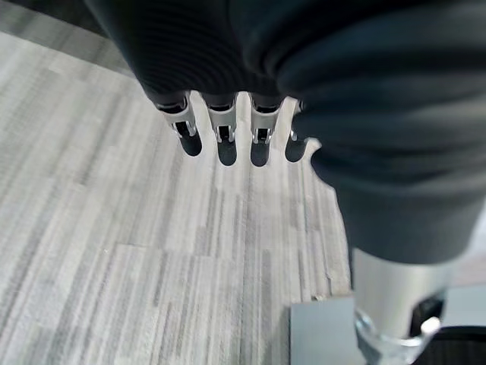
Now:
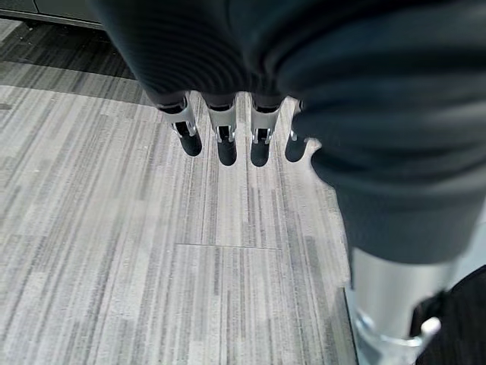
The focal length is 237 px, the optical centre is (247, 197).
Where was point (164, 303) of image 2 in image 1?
[91, 311]
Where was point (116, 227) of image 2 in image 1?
[45, 214]
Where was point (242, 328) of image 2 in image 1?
[178, 344]
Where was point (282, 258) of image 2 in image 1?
[235, 271]
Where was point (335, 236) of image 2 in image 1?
[292, 253]
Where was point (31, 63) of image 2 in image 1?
out of view
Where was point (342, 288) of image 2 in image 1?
[288, 308]
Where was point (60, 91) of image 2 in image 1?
[2, 32]
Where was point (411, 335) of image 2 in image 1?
on the gripper
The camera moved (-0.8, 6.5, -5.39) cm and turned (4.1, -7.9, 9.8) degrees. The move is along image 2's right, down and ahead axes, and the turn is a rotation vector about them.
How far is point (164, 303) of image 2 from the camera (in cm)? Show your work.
In image 1: (91, 311)
Lens distortion: small
Corrected for the turn = (91, 311) rotated by (-4.1, 7.9, -9.8) degrees = (151, 345)
Disparity in y = 345 - 303 = 42 px
Pixels from centre = 345 - 197 = 148 px
Depth = (focal length · move down - pixels from centre · move ahead) / disparity = (237 · 6.5 - 148 · (-5.39)) / 42 = (1540.5 - (-797.72)) / 42 = 2338.22 / 42 = 55.7 cm
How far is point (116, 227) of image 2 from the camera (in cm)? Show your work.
In image 1: (45, 214)
Lens distortion: small
Corrected for the turn = (45, 214) rotated by (-4.1, 7.9, -9.8) degrees = (100, 257)
Disparity in y = 257 - 227 = 30 px
Pixels from centre = 257 - 197 = 60 px
Depth = (focal length · move down - pixels from centre · move ahead) / disparity = (237 · 6.5 - 60 · (-5.39)) / 30 = (1540.5 - (-323.4)) / 30 = 1863.9 / 30 = 62.1 cm
